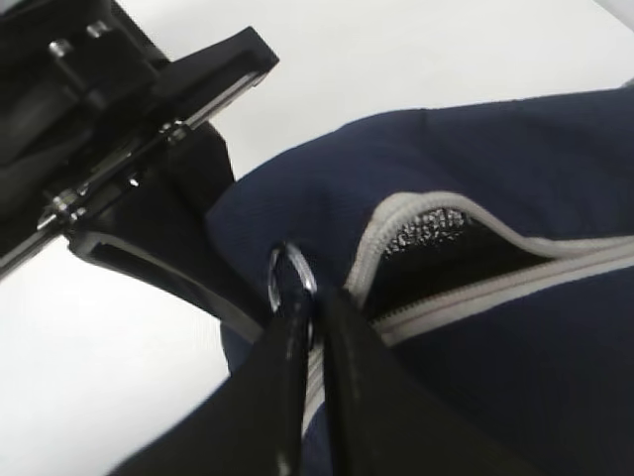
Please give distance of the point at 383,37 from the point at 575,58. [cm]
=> 16.8
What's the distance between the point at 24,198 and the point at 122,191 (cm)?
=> 2.5
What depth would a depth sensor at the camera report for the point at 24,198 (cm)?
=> 13.2
